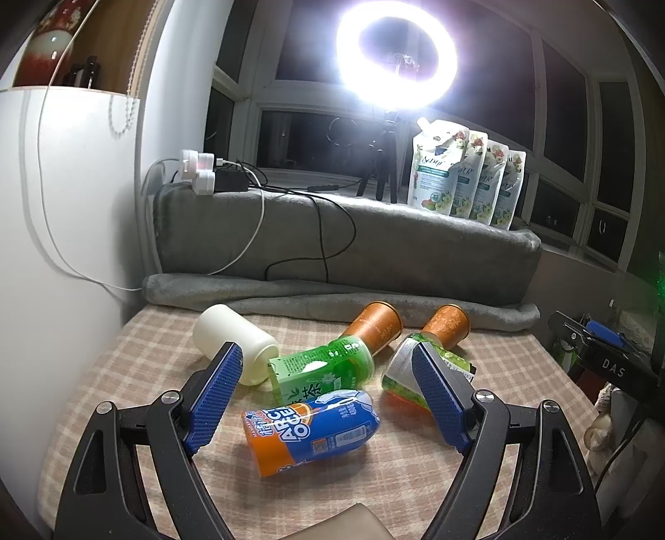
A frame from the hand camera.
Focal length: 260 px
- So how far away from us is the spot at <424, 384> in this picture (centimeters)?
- Its depth is about 9.7 cm.
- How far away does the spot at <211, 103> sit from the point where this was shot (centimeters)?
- Looks like 69.2 cm.
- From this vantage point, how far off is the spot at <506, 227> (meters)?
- 0.536 m or so.
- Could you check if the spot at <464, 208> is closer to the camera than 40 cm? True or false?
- false
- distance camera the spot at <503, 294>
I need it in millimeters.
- The camera is 481 mm from the spot at <503, 294>.
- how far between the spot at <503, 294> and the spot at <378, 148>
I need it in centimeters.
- About 42.1 cm.
